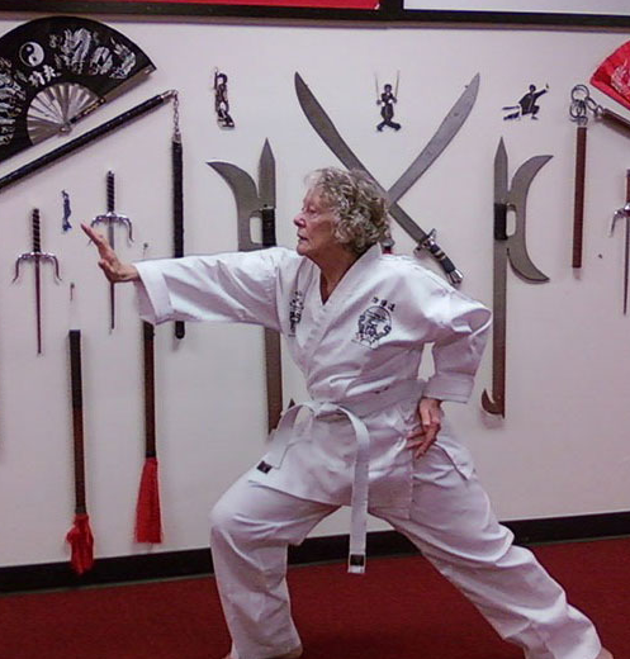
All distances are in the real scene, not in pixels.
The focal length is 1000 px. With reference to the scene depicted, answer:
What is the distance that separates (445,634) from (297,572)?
632 millimetres

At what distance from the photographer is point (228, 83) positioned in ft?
9.89

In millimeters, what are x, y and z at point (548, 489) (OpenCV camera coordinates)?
(803, 552, 3423)

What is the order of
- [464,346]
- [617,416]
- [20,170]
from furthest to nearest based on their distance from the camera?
[617,416]
[20,170]
[464,346]

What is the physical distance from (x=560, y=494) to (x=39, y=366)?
1.79m

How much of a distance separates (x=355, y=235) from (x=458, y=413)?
1150 mm

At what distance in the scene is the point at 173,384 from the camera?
3090mm

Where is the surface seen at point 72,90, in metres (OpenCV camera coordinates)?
(-0.70, -0.69, 2.92)

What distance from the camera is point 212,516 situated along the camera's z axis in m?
2.40

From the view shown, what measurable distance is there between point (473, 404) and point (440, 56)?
3.71 ft

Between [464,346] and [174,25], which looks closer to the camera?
[464,346]

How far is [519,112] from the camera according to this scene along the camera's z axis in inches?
127

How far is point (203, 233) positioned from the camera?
306cm

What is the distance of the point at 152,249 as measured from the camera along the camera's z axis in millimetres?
3027

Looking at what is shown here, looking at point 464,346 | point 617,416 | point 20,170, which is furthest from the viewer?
point 617,416

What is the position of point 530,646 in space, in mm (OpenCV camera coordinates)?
(527, 777, 2429)

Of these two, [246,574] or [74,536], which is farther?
[74,536]

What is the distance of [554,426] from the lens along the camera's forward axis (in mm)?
3398

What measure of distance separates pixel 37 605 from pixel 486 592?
137cm

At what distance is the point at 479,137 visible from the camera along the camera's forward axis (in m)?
3.22

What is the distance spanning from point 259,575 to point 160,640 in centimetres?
47

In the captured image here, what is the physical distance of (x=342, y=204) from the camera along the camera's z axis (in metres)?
2.34

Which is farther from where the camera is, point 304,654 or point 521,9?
point 521,9
